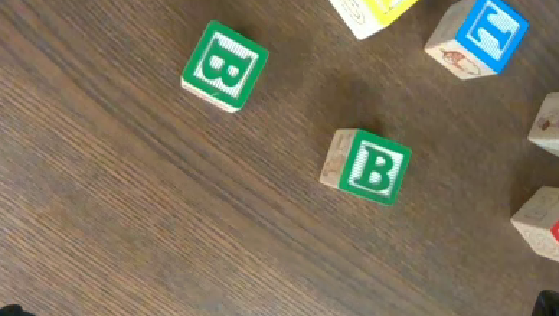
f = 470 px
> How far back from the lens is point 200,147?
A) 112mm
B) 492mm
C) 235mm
C
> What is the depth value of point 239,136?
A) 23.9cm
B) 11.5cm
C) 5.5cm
A
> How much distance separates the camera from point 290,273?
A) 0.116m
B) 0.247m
B
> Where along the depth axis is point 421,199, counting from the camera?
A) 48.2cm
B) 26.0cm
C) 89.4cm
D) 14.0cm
B
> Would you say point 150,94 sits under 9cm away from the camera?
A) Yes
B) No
B
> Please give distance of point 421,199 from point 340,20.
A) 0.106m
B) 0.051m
A
